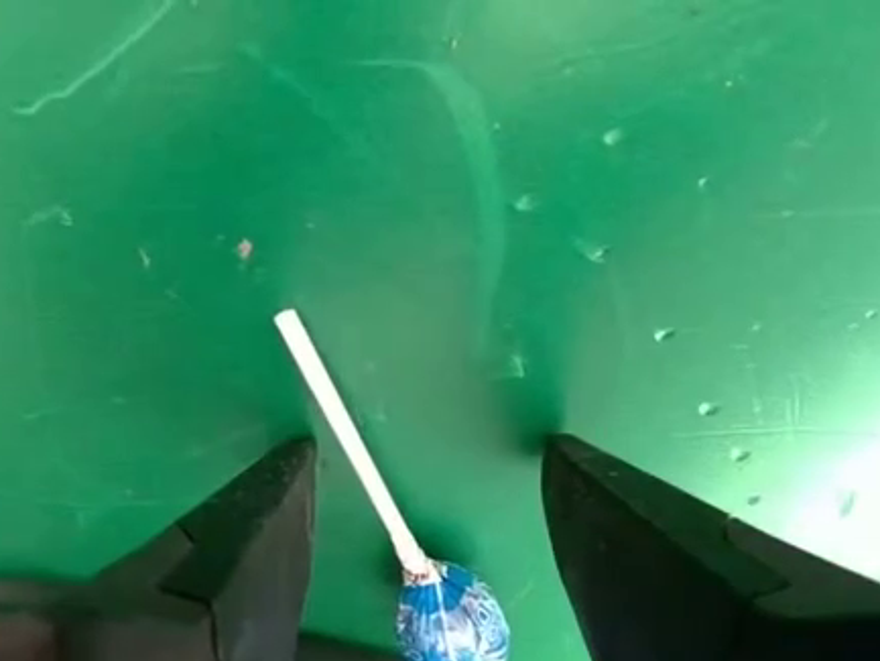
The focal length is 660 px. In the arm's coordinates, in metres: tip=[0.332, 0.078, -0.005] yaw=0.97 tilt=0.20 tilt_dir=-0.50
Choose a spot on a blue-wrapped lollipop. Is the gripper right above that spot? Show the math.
Blue-wrapped lollipop: pixel (456, 629)
Spot straight below the gripper: (421, 476)
Offset right in the picture ≈ 0.006 m
Offset up in the picture ≈ -0.024 m
Picture right, in the arm's axes = (cos(yaw), sin(yaw)) = (cos(0.97), sin(0.97)) = (0.565, 0.825)
Picture up, in the arm's axes = (-sin(yaw), cos(yaw)) = (-0.825, 0.565)
Move = offset right × picture right + offset up × picture up = 0.006 × (0.565, 0.825) + (-0.024) × (-0.825, 0.565) = (0.023, -0.009) m
New position = tip + move = (0.332, 0.078) + (0.023, -0.009) = (0.355, 0.069) m
Distance to move = √(0.023² + (-0.009)²) = 0.025 m
Lined up (within 0.02 m)? 0.025 ≥ 0.02, so no
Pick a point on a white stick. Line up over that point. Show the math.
White stick: pixel (342, 426)
Spot straight below the gripper: (421, 476)
Offset right in the picture ≈ -0.014 m
Offset up in the picture ≈ 0.011 m
Picture right, in the arm's axes = (cos(yaw), sin(yaw)) = (cos(0.97), sin(0.97)) = (0.565, 0.825)
Picture up, in the arm's axes = (-sin(yaw), cos(yaw)) = (-0.825, 0.565)
Move = offset right × picture right + offset up × picture up = -0.014 × (0.565, 0.825) + 0.011 × (-0.825, 0.565) = (-0.017, -0.005) m
New position = tip + move = (0.332, 0.078) + (-0.017, -0.005) = (0.315, 0.073) m
Distance to move = √((-0.017)² + (-0.005)²) = 0.018 m
Lined up already (within 0.02 m)? 0.018 < 0.02, so yes
